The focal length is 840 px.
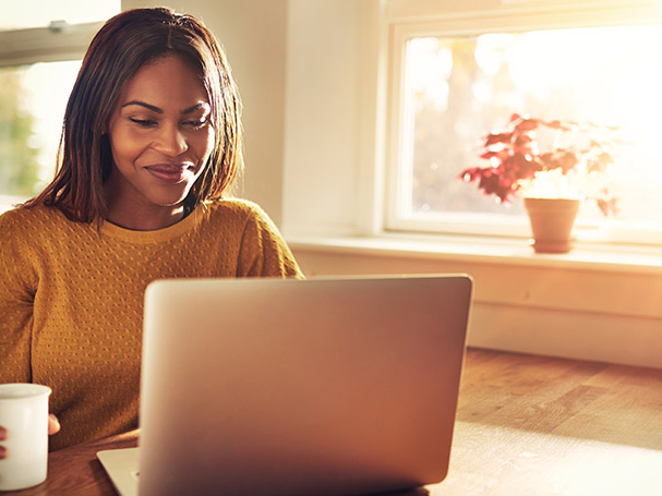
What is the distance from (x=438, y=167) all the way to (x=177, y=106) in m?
1.20

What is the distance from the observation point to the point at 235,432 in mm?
708

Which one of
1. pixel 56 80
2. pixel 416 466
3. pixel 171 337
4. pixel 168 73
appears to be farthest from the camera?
pixel 56 80

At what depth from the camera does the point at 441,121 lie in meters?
2.26

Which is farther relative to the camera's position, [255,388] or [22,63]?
[22,63]

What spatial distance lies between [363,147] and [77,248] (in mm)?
1213

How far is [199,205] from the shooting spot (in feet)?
4.45

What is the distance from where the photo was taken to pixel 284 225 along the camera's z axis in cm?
221

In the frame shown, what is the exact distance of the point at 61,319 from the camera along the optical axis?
3.94 feet

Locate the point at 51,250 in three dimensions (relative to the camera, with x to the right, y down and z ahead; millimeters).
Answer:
(-399, 3, 1213)

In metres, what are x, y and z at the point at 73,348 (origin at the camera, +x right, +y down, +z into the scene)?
(-0.36, 0.14, 1.20)

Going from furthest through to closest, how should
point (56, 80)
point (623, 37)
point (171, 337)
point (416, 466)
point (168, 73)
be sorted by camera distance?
point (56, 80) > point (623, 37) > point (168, 73) > point (416, 466) > point (171, 337)

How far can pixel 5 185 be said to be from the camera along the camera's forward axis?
10.4 ft

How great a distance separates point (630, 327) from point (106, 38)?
116 centimetres

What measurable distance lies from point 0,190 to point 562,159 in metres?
2.17

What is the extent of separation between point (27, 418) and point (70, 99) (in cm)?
57

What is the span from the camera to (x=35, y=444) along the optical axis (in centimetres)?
81

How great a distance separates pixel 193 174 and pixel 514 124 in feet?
3.70

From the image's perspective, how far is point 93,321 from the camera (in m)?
1.21

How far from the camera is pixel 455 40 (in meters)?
2.24

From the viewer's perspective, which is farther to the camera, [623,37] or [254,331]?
[623,37]

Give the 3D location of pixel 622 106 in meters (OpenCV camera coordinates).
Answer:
(0.71, -0.35, 2.03)

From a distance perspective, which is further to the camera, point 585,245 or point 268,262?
point 585,245
